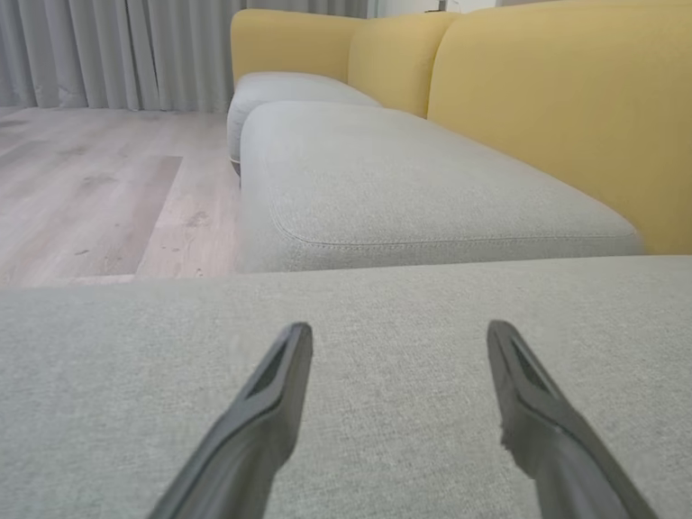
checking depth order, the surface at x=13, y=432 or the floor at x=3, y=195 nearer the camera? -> The surface at x=13, y=432 is closer to the camera.
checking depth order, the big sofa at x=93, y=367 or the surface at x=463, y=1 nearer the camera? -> The big sofa at x=93, y=367 is closer to the camera.
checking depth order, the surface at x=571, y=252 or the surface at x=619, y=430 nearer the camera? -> The surface at x=619, y=430 is closer to the camera.
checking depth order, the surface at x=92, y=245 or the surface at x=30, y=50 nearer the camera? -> The surface at x=92, y=245 is closer to the camera.
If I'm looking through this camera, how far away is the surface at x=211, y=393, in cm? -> I'd say 20.5 centimetres.
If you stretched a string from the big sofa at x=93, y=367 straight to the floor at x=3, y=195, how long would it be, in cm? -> Around 169.8 centimetres, point to point.
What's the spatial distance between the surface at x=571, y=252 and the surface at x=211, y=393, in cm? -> Approximately 51.4 centimetres.
